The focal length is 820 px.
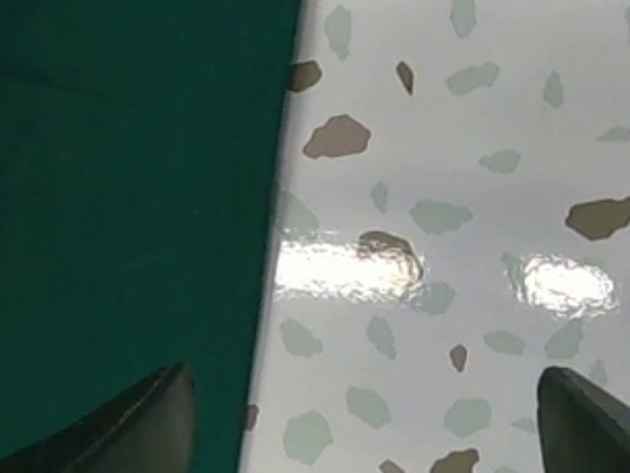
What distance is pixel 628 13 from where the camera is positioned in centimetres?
19.8

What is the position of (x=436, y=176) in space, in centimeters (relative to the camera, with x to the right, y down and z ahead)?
(3.4, -1.7, 22.7)

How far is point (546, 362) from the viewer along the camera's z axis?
228 millimetres

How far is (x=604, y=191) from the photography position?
0.21m

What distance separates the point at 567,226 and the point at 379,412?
84mm

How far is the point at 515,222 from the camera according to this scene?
0.22 metres

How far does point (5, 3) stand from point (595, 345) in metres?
0.21

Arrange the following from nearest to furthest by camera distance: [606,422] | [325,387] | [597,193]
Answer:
[606,422] < [597,193] < [325,387]

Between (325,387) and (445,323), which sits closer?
(445,323)

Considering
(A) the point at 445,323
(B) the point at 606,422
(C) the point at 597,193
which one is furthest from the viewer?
(A) the point at 445,323

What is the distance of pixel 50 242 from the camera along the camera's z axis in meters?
0.28

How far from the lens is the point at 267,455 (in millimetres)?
274

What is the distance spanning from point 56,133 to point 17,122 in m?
0.01

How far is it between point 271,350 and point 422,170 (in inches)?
3.09

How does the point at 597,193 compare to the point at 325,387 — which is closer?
the point at 597,193

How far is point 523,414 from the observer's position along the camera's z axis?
235 millimetres

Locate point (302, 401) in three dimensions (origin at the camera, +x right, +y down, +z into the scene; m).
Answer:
(-0.004, 0.054, 0.263)

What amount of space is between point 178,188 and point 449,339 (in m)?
0.10

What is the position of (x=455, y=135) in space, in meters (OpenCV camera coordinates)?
(0.039, -0.027, 0.222)

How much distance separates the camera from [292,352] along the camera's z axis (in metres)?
0.26

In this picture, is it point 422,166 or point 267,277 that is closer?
point 422,166

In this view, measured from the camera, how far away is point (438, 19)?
21.6 centimetres

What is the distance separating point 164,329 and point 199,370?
0.02 meters
